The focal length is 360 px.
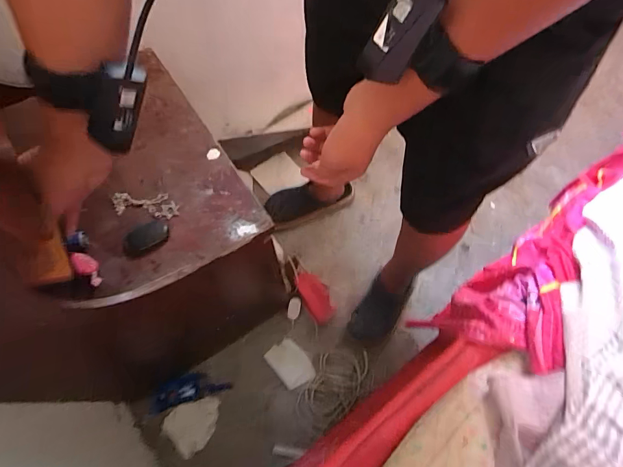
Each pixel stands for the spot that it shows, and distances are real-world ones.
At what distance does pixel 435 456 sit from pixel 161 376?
0.630 metres

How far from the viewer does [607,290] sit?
0.485 metres

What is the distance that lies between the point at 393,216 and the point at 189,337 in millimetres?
607

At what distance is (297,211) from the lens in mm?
1029

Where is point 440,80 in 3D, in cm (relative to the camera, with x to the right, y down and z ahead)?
(10.5, -12.4, 28.8)

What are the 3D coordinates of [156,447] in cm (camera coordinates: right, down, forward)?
(-31.8, 44.4, 77.7)

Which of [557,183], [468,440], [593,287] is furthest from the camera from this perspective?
[557,183]

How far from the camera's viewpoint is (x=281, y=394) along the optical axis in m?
0.847

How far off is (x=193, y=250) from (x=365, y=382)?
1.803ft

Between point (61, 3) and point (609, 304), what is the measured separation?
66.0cm

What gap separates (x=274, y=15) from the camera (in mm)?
816

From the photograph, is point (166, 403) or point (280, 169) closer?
point (166, 403)

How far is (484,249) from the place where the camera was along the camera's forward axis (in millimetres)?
980

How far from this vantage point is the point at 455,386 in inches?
17.57

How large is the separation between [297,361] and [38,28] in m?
0.770

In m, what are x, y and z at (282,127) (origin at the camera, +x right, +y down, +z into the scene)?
(-0.083, -0.317, 1.098)

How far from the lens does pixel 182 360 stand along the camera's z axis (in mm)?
850

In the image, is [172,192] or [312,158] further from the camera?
[172,192]

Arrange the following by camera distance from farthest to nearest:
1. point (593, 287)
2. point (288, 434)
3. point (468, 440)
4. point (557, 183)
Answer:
point (557, 183), point (288, 434), point (593, 287), point (468, 440)

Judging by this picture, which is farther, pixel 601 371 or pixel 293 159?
pixel 293 159

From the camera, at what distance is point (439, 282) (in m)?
0.962

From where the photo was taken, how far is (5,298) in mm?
486

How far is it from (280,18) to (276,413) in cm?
88.7
